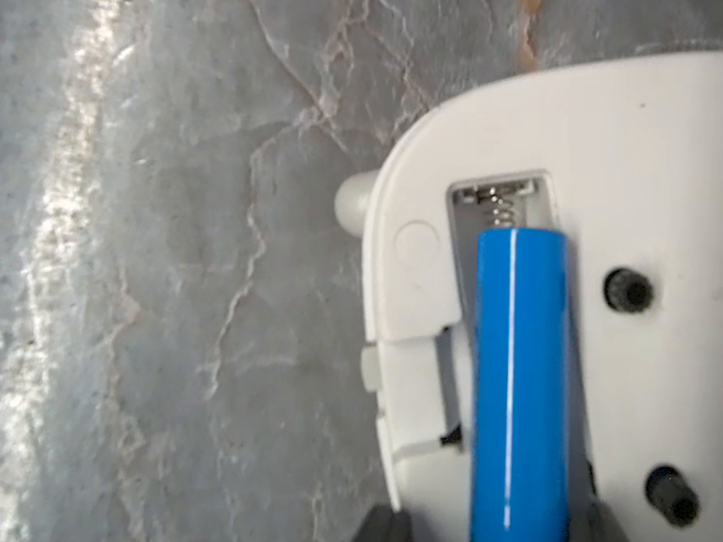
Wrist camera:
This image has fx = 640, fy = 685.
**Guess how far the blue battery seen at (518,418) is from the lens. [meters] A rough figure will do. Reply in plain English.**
From where the picture was taken, the blue battery seen at (518,418) is about 0.08m away.

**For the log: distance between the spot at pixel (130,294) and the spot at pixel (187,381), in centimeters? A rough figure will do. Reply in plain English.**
The real-world distance between the spot at pixel (130,294) and the spot at pixel (187,381) is approximately 2cm.

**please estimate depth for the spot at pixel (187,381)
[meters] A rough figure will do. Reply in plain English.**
The spot at pixel (187,381) sits 0.14m from the camera.

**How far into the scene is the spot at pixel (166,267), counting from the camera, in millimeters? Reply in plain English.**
In camera coordinates, the spot at pixel (166,267) has a depth of 143mm.

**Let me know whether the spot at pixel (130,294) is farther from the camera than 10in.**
no

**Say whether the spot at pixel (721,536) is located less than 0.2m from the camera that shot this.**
yes

